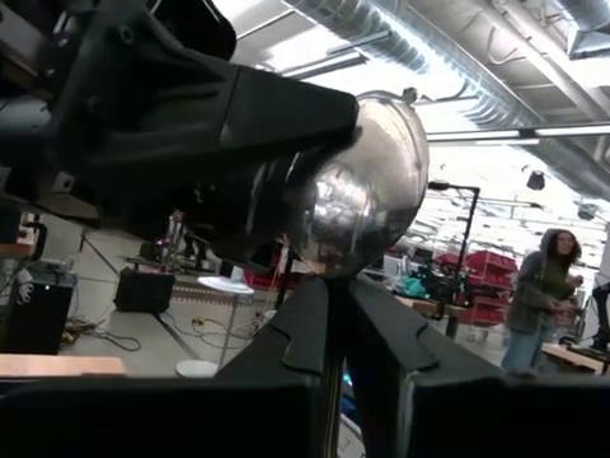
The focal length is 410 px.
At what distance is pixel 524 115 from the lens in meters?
4.018

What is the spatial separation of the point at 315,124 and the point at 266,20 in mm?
4191

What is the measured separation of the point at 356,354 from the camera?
0.088 metres

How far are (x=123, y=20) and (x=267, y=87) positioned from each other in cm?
4.7

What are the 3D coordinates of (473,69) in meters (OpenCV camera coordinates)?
(1.441, -1.366, 3.551)

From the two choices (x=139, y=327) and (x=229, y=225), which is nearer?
(x=229, y=225)

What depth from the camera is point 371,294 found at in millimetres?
90

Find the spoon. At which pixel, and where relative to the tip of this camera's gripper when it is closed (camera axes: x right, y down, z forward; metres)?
(365, 180), offset (0.007, -0.030, -0.008)

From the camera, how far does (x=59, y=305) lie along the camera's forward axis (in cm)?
200.8

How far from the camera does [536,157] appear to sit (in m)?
4.459

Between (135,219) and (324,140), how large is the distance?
93 millimetres

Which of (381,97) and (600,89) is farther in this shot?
(600,89)

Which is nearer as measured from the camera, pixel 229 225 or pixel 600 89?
pixel 229 225

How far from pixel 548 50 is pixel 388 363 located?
3810 mm

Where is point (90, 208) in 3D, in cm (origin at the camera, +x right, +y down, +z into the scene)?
(-8.0, -0.8, 15.2)

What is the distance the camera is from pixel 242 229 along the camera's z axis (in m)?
0.165

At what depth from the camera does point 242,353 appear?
65 mm

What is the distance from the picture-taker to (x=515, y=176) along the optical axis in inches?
183.90
